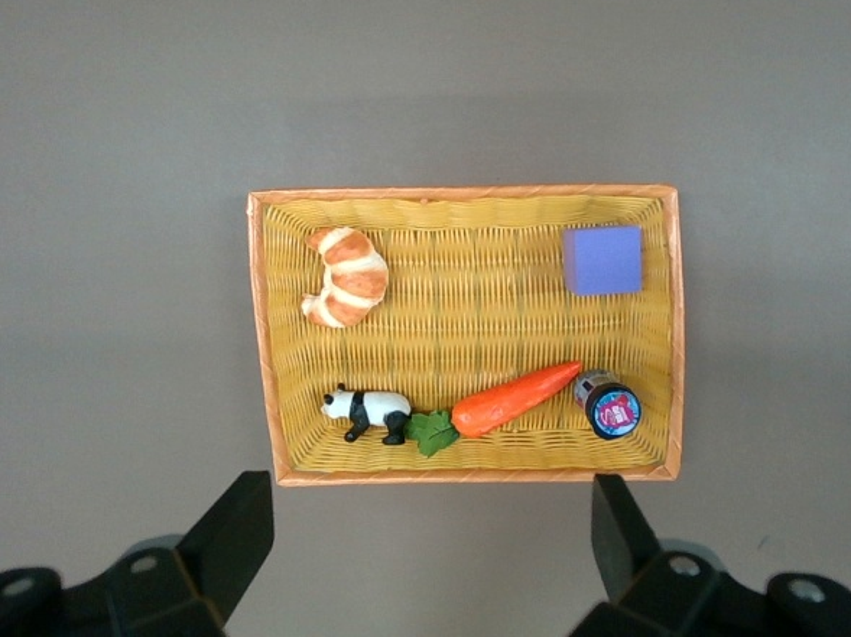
**Question:** Are you pointing at the carrot at 499,405 closely enough that the miss is under 5cm? Return a boolean.
**Answer:** false

**Question:** What's the depth to the toy panda at 367,409?
**Answer:** 57.1cm

**Question:** How far must I translate sideways so my jaws align with the toy panda at 367,409?
**Answer:** left by 9.2cm

